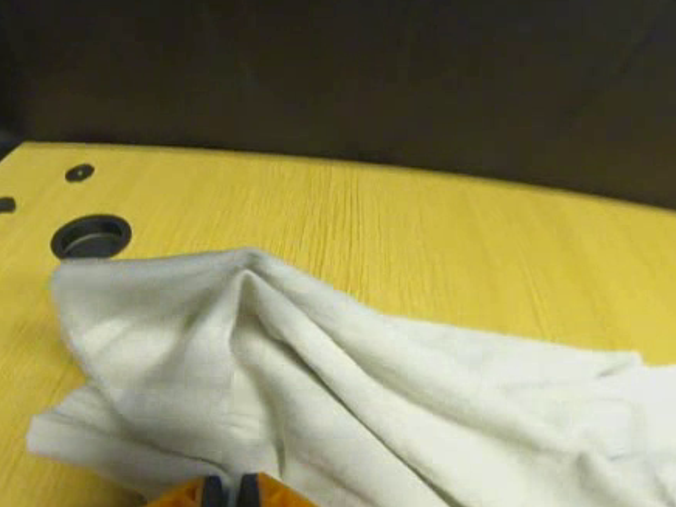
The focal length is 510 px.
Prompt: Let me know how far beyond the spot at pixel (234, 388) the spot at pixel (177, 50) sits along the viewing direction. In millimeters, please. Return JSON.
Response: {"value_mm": 94}

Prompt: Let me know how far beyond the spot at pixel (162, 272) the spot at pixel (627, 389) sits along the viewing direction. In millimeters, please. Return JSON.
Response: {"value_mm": 47}

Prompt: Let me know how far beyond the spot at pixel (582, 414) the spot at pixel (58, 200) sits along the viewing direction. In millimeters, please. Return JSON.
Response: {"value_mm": 104}

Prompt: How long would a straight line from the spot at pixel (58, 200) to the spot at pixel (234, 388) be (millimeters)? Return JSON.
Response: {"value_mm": 231}

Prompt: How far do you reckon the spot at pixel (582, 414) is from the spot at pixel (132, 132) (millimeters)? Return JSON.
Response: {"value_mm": 364}

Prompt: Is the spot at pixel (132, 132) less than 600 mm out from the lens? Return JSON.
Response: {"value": true}

